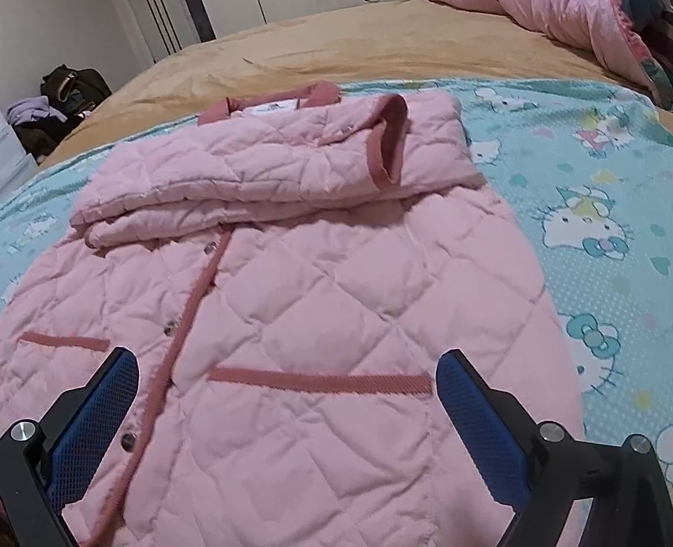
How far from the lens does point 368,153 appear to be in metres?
0.293

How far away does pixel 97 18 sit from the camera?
2.049m

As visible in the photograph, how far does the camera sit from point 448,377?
4.37 inches

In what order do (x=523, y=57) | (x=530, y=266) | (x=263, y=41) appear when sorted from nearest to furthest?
(x=530, y=266) < (x=523, y=57) < (x=263, y=41)

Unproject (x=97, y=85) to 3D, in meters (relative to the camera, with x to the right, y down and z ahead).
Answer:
(-1.484, -1.190, 1.753)

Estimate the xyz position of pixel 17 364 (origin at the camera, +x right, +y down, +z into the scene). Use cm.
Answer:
(-30.0, 9.6, 24.8)

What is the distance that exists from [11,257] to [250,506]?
2.000 ft

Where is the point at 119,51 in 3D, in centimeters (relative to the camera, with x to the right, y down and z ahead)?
(-187.2, -197.3, 241.4)

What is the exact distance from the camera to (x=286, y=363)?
0.228 m

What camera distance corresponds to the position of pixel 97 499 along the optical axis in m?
0.171

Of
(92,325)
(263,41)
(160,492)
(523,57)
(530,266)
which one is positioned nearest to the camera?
(160,492)

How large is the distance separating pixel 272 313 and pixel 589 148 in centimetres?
43.0

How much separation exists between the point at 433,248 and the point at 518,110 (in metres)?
0.338

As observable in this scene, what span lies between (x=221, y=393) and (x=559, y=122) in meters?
0.516

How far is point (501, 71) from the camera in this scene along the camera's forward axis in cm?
57.6

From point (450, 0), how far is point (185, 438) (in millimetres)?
1605

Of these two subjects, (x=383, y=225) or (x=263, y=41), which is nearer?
(x=383, y=225)

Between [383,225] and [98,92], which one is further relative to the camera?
[98,92]

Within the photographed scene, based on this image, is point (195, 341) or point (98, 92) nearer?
point (195, 341)

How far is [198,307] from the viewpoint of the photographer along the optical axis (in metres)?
0.280

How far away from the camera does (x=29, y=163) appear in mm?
1258

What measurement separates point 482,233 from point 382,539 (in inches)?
8.65

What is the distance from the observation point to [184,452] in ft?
0.626
